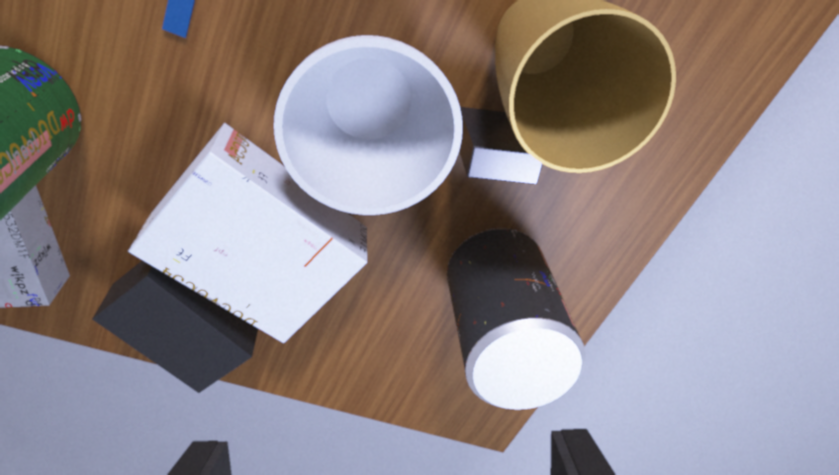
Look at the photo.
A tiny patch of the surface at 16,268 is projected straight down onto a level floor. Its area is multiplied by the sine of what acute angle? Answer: 90 deg
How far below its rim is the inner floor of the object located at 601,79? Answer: 11 centimeters
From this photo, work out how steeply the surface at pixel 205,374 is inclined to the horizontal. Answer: 0 deg
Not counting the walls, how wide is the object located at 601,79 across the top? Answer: 7 centimeters
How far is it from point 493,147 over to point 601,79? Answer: 7 centimeters
